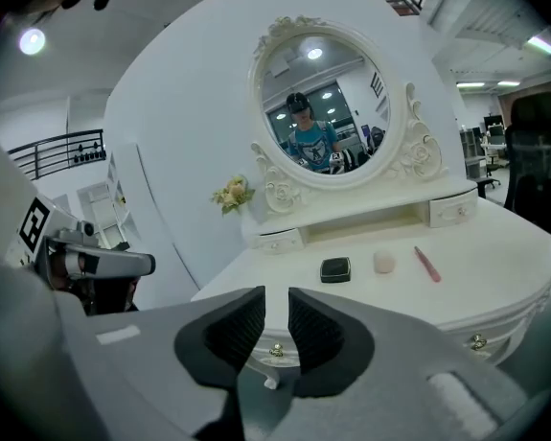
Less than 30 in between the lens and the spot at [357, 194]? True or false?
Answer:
true
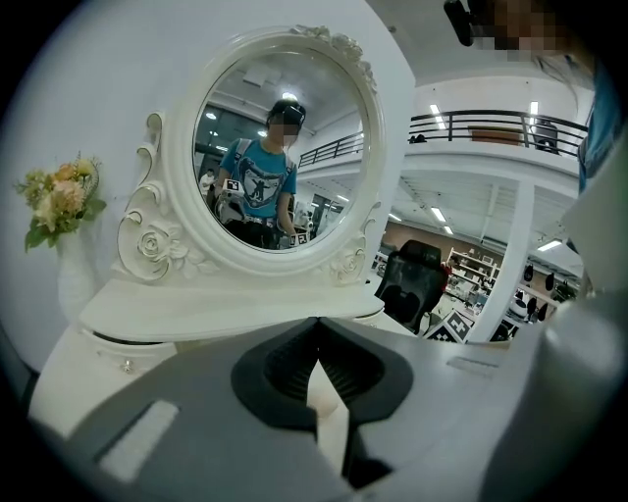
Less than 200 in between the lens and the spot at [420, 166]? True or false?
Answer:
true
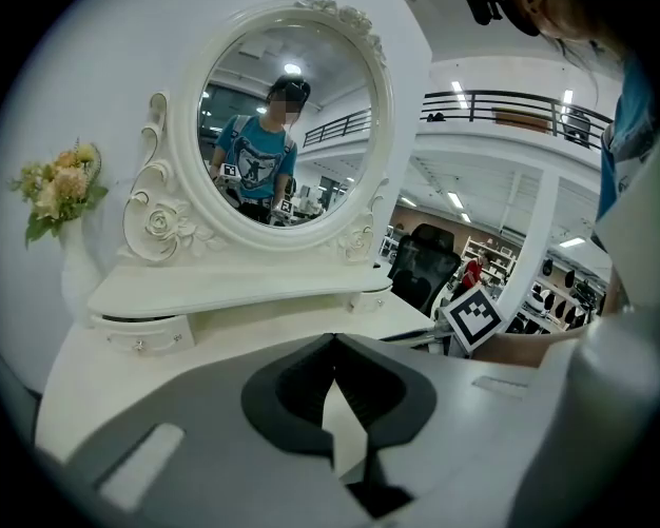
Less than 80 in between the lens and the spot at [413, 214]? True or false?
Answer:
false
